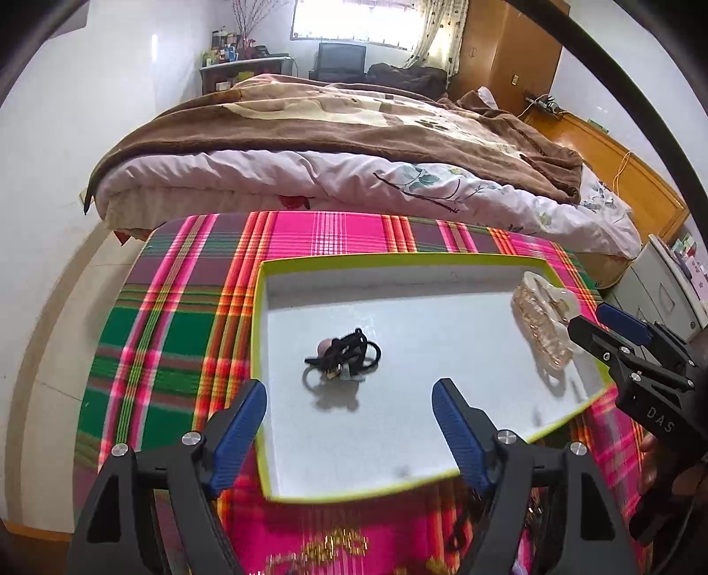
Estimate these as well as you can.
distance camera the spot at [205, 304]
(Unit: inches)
8 inches
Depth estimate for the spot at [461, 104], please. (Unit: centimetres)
141 centimetres
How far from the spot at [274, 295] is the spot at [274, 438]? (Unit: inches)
4 inches
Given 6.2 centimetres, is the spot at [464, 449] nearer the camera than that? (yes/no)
no
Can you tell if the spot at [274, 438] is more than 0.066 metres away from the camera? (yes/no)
yes
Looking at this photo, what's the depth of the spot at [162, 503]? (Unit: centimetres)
10 centimetres
